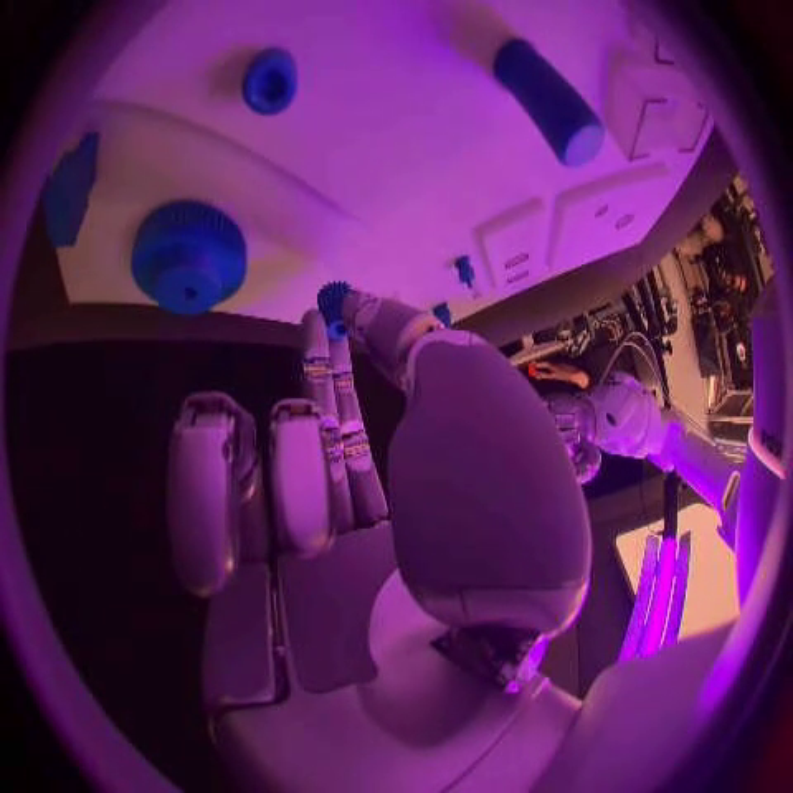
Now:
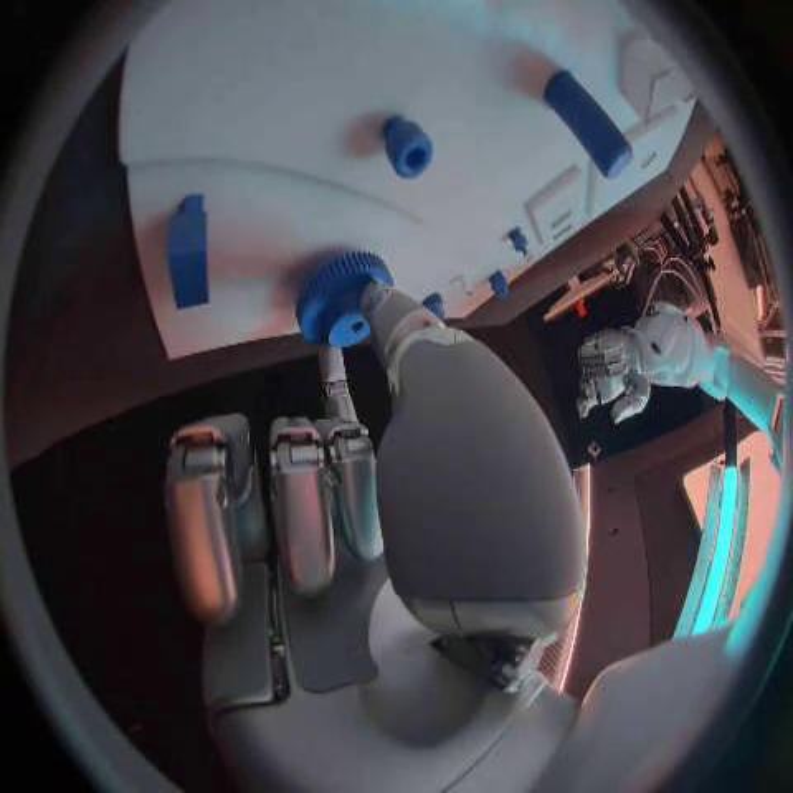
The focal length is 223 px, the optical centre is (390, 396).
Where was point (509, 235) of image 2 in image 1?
[455, 262]
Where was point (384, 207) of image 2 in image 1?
[285, 178]
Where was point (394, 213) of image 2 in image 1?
[299, 190]
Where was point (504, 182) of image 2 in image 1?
[449, 189]
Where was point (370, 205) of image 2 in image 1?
[267, 172]
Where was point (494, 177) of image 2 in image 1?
[435, 177]
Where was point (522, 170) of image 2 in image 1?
[473, 180]
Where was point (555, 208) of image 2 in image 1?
[512, 244]
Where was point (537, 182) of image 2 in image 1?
[492, 204]
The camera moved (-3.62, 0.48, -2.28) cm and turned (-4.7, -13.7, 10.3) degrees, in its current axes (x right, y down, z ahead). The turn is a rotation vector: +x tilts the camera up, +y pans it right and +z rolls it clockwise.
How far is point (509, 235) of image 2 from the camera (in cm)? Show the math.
In image 1: (455, 262)
Lens distortion: too large to triangulate
Estimated depth ≈ 17.0 cm
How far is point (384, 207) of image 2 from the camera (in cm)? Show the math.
In image 1: (285, 178)
Lens distortion: too large to triangulate
Estimated depth ≈ 9.6 cm
